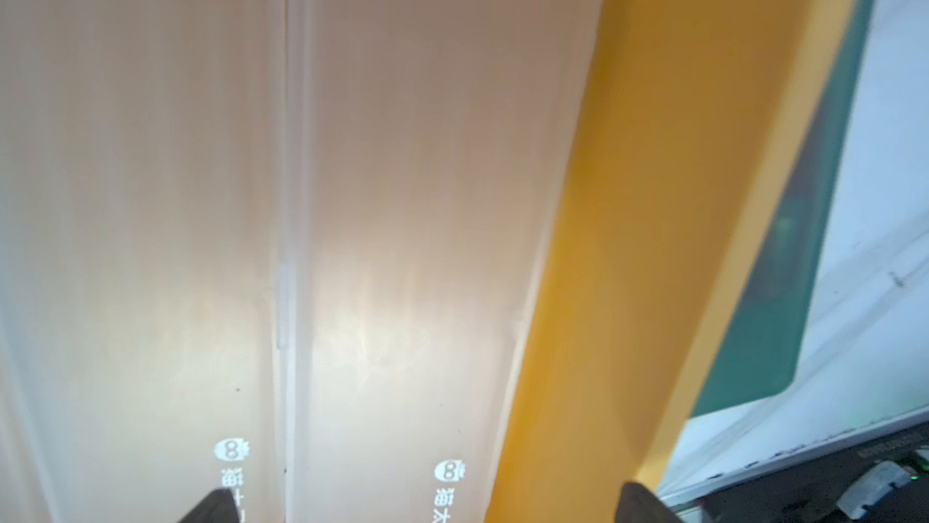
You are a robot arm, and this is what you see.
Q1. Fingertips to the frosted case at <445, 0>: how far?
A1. Around 11.5 centimetres, I'd say.

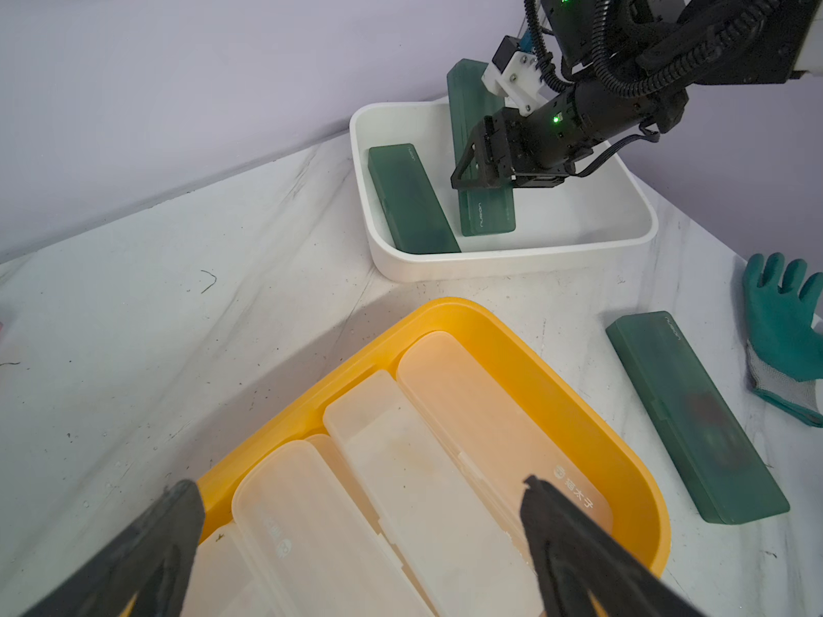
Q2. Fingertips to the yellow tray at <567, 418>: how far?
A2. Around 27.6 centimetres, I'd say.

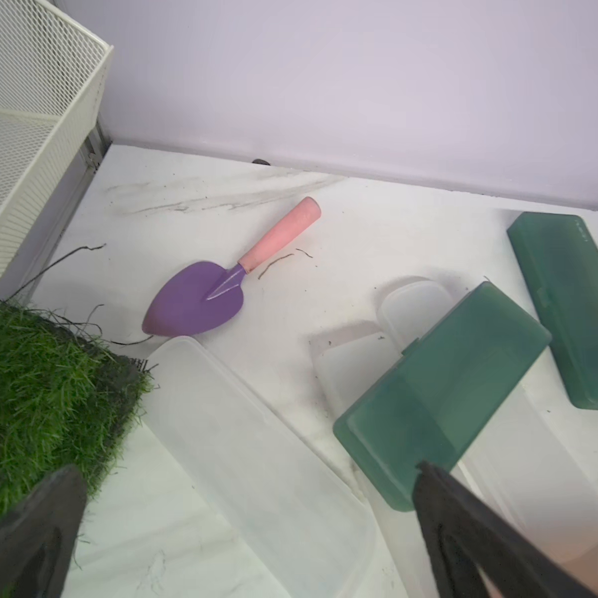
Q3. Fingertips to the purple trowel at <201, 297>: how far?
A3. Around 24.7 centimetres, I'd say.

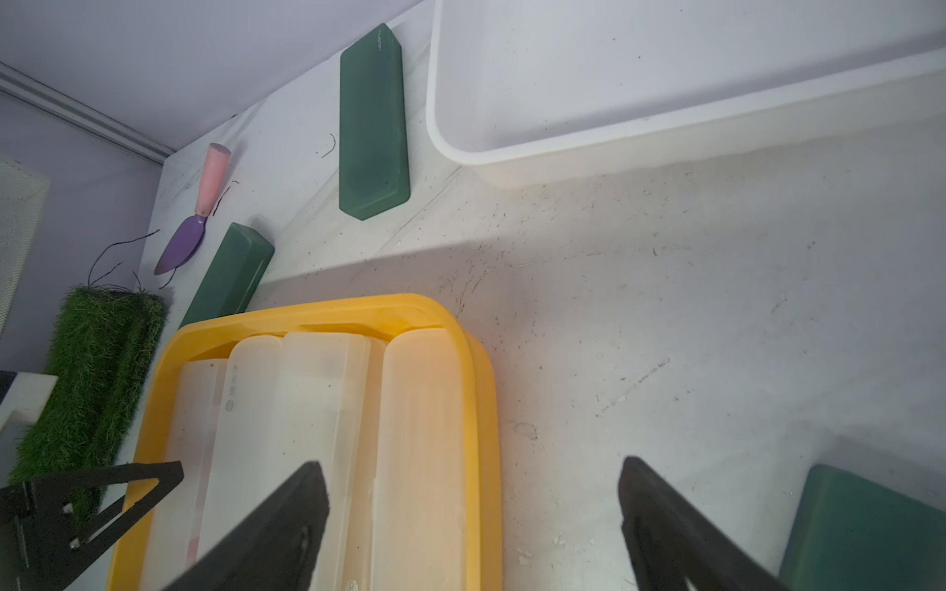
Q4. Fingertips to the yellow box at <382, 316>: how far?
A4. Around 15.4 centimetres, I'd say.

